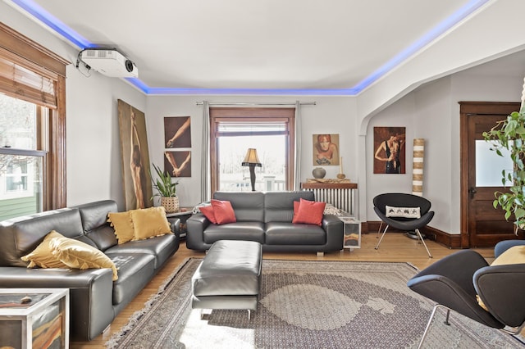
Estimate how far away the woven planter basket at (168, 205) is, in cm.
483.6
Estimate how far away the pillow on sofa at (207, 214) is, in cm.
432.8
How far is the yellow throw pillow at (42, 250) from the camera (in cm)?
220.9
